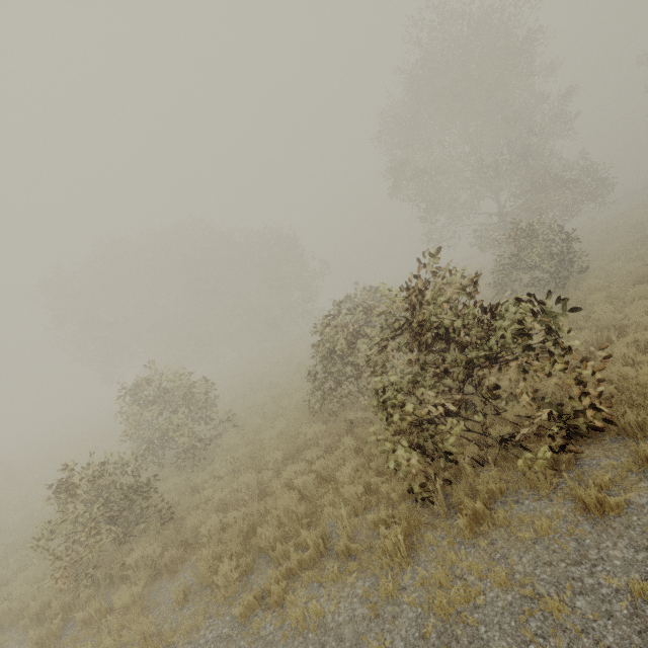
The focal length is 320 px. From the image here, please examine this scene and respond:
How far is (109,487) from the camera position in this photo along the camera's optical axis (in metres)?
7.67

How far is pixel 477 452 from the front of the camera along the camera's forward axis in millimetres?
5785

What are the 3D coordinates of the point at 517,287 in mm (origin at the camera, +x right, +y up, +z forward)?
(9552, 1821, 15961)

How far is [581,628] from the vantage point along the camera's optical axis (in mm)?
3043

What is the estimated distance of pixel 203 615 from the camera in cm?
494

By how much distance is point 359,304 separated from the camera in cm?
973

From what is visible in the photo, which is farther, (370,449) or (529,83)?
(529,83)

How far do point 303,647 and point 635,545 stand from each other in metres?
3.94

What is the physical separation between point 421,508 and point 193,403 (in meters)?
8.94

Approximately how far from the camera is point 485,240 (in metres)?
23.0

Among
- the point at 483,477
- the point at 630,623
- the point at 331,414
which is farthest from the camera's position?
the point at 331,414

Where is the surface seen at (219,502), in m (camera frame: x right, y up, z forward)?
(-2.43, -4.15, 7.53)

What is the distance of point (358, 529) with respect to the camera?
17.5 feet

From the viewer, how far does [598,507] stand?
13.1 ft

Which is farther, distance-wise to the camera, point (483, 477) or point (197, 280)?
point (197, 280)

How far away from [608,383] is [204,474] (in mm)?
10100

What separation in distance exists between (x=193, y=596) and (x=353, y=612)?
118 inches

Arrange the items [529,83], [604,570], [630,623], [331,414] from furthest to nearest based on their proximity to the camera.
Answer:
1. [529,83]
2. [331,414]
3. [604,570]
4. [630,623]

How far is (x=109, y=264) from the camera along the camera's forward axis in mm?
34000

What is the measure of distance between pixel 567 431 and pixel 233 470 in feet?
27.7

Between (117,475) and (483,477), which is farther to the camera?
(117,475)

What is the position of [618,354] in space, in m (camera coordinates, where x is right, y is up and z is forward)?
(6.11, -0.64, 6.73)

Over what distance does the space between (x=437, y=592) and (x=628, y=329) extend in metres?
7.68
